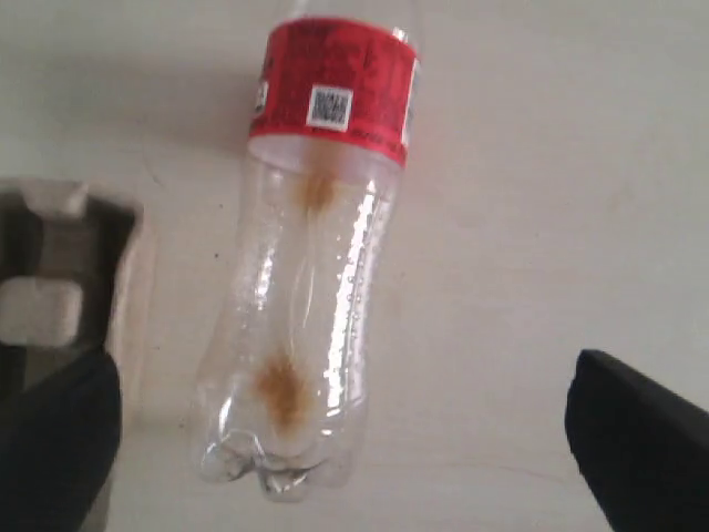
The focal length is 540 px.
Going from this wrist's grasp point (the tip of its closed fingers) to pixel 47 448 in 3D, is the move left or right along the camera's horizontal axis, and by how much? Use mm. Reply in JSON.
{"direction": "left", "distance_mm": 49}

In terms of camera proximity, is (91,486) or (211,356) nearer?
(91,486)

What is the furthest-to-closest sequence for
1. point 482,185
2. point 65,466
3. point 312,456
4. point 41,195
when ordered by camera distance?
point 482,185
point 312,456
point 41,195
point 65,466

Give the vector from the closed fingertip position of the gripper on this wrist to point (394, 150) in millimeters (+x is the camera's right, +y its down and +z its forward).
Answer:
(15, -64, 70)

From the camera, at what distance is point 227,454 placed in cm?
22.1

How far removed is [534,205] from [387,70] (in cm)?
10.2

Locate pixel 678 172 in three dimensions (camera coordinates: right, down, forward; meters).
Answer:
(0.152, -0.033, 0.258)

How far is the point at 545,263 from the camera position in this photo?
0.805ft

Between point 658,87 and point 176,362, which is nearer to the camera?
point 176,362

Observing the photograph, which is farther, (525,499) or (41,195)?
(525,499)

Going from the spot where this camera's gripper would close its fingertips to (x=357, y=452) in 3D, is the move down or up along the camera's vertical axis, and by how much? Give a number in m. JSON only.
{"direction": "down", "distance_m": 0.055}

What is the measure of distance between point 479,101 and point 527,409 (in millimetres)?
139

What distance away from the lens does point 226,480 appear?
0.721ft

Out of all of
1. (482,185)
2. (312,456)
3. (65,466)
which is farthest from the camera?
(482,185)

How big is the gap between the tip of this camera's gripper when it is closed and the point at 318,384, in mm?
110

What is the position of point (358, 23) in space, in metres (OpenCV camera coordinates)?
(0.002, -0.074, 0.185)

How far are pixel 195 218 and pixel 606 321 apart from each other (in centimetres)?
18.6

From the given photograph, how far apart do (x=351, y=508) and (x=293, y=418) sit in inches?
1.76

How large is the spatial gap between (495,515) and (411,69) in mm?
184

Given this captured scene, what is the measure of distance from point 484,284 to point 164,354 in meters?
0.138

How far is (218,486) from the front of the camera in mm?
220

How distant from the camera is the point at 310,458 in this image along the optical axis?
0.221 m

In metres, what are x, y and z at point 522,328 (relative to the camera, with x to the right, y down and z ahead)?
(0.074, 0.037, 0.241)

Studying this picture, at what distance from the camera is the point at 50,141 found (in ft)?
0.752

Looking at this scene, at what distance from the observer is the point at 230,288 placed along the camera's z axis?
22.9cm

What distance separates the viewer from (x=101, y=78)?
0.235 metres

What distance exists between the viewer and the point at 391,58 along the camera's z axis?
0.189m
